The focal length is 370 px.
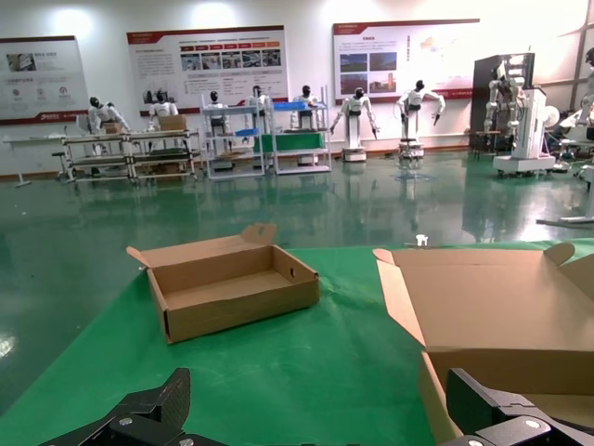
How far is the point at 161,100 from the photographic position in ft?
18.00

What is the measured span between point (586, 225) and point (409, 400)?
10.446ft

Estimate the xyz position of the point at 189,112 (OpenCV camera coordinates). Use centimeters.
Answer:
(-159.8, -165.2, 554.5)

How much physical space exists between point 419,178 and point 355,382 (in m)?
4.45

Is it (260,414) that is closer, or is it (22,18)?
(260,414)

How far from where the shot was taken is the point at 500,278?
52.2 centimetres

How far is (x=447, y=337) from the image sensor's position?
1.319 ft

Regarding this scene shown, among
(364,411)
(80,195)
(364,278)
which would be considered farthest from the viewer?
(80,195)

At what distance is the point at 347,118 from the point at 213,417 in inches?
216.27

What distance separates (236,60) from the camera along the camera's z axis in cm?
541.9

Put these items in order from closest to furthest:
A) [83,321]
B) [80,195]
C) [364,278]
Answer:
[364,278]
[83,321]
[80,195]

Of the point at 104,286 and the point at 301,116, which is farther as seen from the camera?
the point at 301,116

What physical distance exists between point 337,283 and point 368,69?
5.62 meters

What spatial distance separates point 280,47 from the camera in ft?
17.81

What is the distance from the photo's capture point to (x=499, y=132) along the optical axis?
5169mm

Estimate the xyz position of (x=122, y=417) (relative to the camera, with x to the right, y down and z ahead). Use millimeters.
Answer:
(-53, 61, 112)

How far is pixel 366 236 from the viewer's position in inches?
110.36

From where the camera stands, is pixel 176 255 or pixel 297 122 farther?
pixel 297 122

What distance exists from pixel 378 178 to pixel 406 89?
1.93m

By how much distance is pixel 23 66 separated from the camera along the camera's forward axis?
5.18 m

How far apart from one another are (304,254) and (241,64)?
526.6 cm

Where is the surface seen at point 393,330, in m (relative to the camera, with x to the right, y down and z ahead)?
(0.147, 0.162, 0.542)

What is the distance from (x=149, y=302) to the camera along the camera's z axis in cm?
65.1
